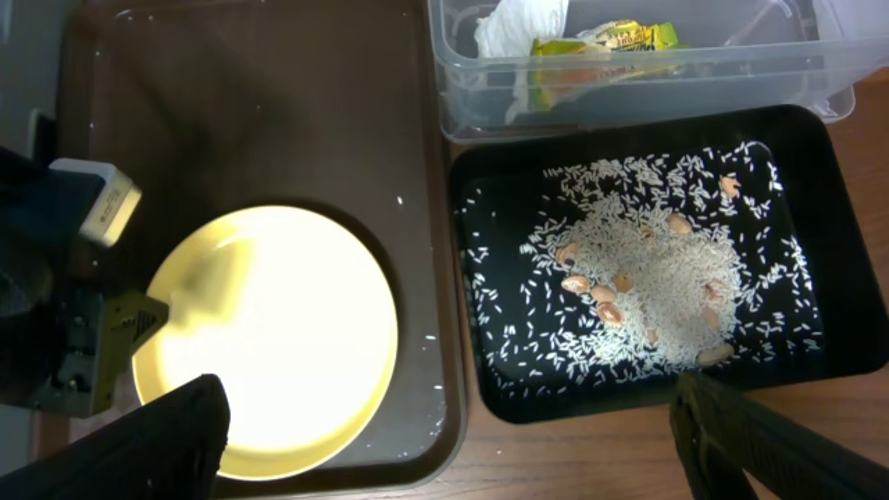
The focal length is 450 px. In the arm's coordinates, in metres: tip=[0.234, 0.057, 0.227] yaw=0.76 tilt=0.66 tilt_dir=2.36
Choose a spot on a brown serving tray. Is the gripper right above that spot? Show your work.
Brown serving tray: at (254, 102)
Going straight down, the gripper lands at: (449, 370)
Offset right in the picture ≈ -0.160 m
Offset up in the picture ≈ 0.210 m
Picture right, in the arm's axes = (cos(yaw), sin(yaw)) = (cos(0.76), sin(0.76)) = (0.725, 0.689)
Picture up, in the arm's axes = (-sin(yaw), cos(yaw)) = (-0.689, 0.725)
Move = offset right × picture right + offset up × picture up = -0.160 × (0.725, 0.689) + 0.210 × (-0.689, 0.725) = (-0.261, 0.042) m
Target = tip + move = (0.234, 0.057) + (-0.261, 0.042) = (-0.027, 0.099) m
Length of the move = √((-0.261)² + 0.042²) = 0.264 m
Lined up (within 0.02 m)? 0.264 ≥ 0.02, so no
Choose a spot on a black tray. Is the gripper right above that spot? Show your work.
Black tray: at (497, 171)
Going straight down, the gripper lands at: (449, 370)
Offset right in the picture ≈ 0.037 m
Offset up in the picture ≈ 0.149 m
Picture right, in the arm's axes = (cos(yaw), sin(yaw)) = (cos(0.76), sin(0.76)) = (0.725, 0.689)
Picture up, in the arm's axes = (-sin(yaw), cos(yaw)) = (-0.689, 0.725)
Move = offset right × picture right + offset up × picture up = 0.037 × (0.725, 0.689) + 0.149 × (-0.689, 0.725) = (-0.076, 0.134) m
Target = tip + move = (0.234, 0.057) + (-0.076, 0.134) = (0.158, 0.191) m
Length of the move = √((-0.076)² + 0.134²) = 0.154 m
Lined up (within 0.02 m)? 0.154 ≥ 0.02, so no
